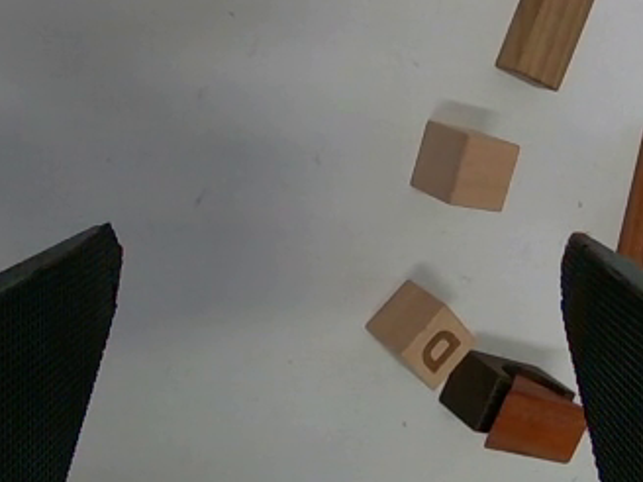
### Up or down in the image: which way must the plain tan cube @ (x=467, y=165) move to reach the dark block @ (x=475, y=390)?
down

### Quick check: is the plain tan cube @ (x=467, y=165) on the right side of the gripper?
Yes

### To widen the gripper's gap from the dark block @ (x=475, y=390), is a move to the left or to the right needed?
left

